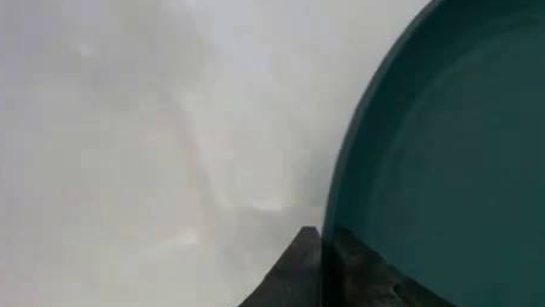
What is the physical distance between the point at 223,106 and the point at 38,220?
11.1 cm

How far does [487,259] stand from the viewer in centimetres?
13.0

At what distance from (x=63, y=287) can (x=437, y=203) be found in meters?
0.183

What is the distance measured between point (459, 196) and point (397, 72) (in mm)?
48

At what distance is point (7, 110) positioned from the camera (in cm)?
20.7

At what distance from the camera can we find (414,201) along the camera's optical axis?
0.420ft

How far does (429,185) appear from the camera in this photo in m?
0.129

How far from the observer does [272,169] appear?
0.190 m

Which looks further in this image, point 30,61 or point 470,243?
point 30,61

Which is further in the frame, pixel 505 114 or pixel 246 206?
pixel 246 206

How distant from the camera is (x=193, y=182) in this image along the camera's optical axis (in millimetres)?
193

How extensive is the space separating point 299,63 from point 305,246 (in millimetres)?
125

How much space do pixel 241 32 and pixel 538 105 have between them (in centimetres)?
13.4

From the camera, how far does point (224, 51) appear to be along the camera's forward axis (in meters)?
0.197

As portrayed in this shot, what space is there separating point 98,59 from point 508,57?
0.186 m

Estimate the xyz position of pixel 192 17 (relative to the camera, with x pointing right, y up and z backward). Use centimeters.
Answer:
(-4.0, 6.8, -20.0)

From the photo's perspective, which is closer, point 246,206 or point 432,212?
point 432,212

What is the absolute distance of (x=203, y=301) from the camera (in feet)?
0.617

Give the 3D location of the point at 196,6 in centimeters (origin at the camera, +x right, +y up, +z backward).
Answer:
(-3.8, 7.3, -20.1)

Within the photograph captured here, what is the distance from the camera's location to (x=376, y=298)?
0.062 metres

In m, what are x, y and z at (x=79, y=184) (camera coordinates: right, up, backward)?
(-0.097, -0.016, -0.200)
